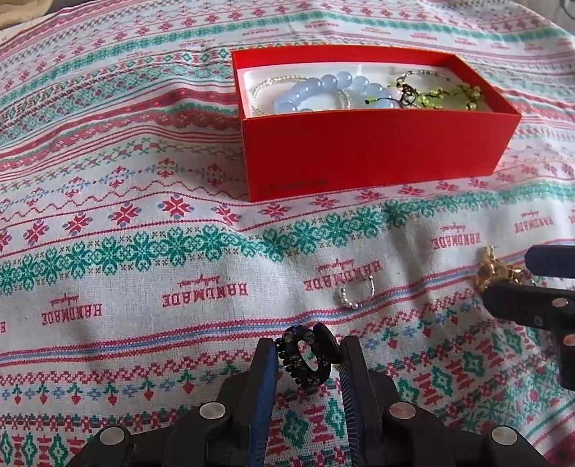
1. Identify whichever of pixel (x=50, y=410) and pixel (x=215, y=60) lies farther from the camera.
Pixel (x=215, y=60).
2. Tell me: pixel (x=407, y=41) or pixel (x=347, y=229), which is nearer the camera?
Pixel (x=347, y=229).
3. Compare pixel (x=431, y=449) with pixel (x=253, y=162): which one is closer to the camera?
Pixel (x=431, y=449).
4. Checking: how far is pixel (x=113, y=440) from my camera right now? Give it in millimetres.
60 millimetres.
5. What's the 3D distance pixel (x=347, y=229) to pixel (x=253, y=162)? Give it in millimetres.
62 millimetres.
